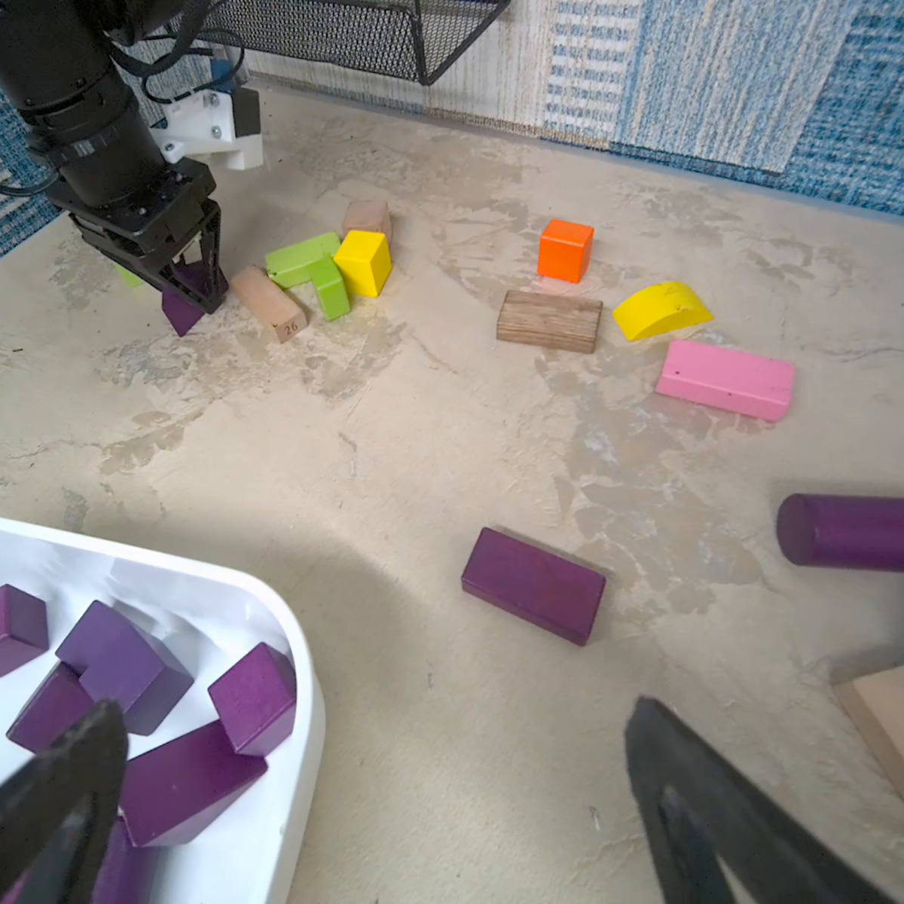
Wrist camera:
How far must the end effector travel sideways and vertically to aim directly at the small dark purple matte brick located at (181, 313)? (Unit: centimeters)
15.1 cm to the left; 0.2 cm up
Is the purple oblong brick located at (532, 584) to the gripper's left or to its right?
right
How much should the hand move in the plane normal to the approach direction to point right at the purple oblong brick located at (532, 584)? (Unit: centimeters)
7.0 cm to the right; 6.9 cm down
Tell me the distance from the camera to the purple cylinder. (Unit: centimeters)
approximately 20.8 cm
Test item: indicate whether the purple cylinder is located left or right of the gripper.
right
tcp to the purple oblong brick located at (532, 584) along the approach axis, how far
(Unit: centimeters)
approximately 12.2 cm
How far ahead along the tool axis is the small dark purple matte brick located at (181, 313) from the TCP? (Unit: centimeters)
approximately 32.1 cm
